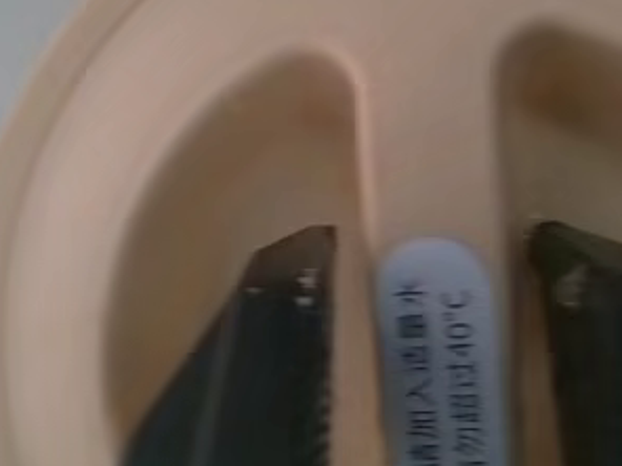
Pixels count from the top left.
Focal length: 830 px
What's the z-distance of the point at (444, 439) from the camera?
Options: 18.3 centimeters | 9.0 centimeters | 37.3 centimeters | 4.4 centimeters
9.0 centimeters
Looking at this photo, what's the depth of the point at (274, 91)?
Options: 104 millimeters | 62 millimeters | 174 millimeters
104 millimeters
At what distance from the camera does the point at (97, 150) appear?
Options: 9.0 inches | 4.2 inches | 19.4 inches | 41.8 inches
4.2 inches
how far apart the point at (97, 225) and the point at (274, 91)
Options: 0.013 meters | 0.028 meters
0.028 meters
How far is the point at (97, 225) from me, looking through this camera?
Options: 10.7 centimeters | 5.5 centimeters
10.7 centimeters
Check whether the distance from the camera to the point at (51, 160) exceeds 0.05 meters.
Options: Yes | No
Yes
